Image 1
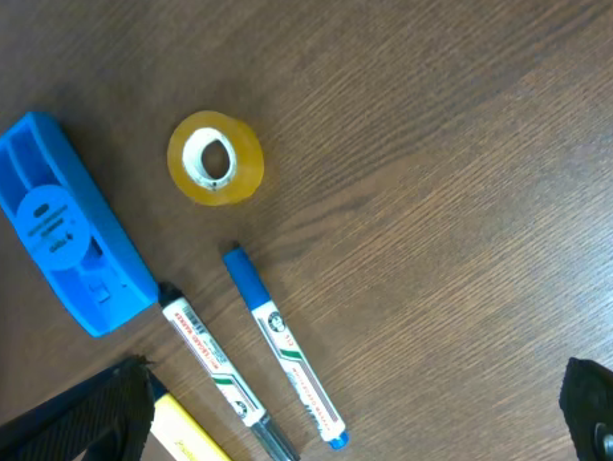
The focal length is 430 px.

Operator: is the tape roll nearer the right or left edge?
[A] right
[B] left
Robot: B
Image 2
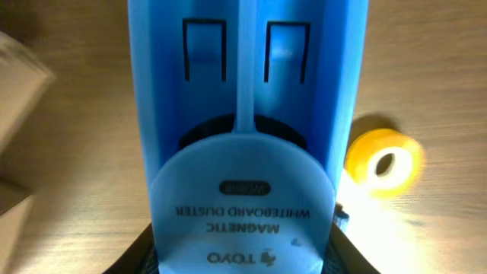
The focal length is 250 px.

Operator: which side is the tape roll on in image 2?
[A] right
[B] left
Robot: A
